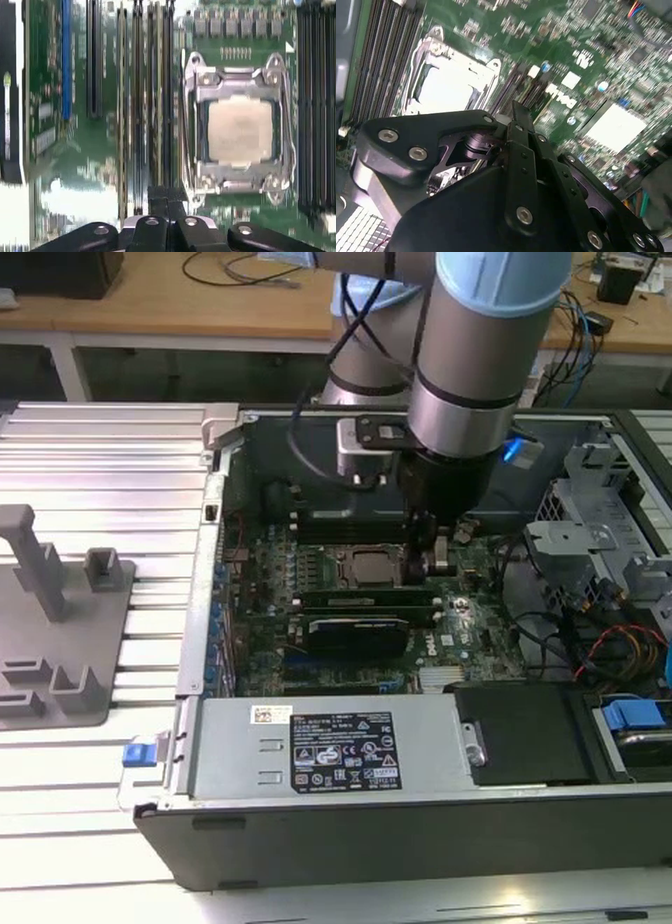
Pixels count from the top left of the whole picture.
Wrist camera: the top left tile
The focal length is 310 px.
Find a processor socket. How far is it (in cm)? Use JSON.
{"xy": [239, 130], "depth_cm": 20.3}
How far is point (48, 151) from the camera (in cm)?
17.0
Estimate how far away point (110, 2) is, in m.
0.21
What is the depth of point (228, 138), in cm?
20.3
